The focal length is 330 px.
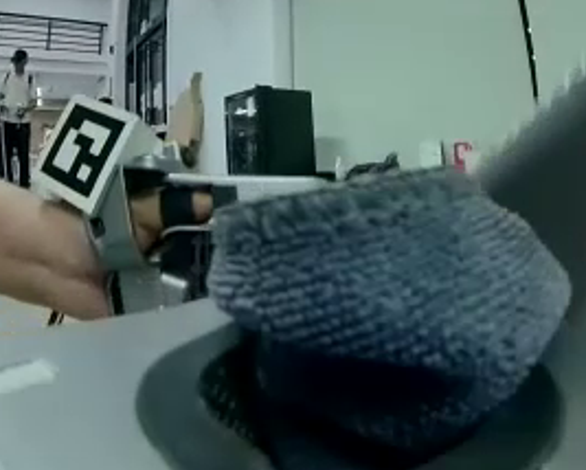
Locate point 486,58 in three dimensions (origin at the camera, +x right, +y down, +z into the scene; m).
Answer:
(0.988, -0.867, 1.337)

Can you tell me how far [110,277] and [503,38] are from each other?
1823 millimetres

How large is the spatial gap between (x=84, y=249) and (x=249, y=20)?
2908 mm

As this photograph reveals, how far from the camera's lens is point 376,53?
1.832 m

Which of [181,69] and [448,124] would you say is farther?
[181,69]

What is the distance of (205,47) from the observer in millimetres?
3120

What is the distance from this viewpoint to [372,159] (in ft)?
6.865

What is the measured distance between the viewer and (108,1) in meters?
6.610

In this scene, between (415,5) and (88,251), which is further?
(415,5)

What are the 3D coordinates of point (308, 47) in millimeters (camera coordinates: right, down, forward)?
(70, -1405, 2259)

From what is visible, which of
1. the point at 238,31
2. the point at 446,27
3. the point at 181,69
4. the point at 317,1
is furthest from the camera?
the point at 181,69

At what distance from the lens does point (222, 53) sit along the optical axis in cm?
288.5

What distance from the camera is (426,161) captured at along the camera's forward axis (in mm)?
1764

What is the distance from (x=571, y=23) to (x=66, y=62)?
364.96 inches

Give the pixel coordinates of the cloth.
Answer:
(387, 297)

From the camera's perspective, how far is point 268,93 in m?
1.745

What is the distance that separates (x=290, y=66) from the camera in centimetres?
243.9

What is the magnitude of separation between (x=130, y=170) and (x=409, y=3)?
6.654ft
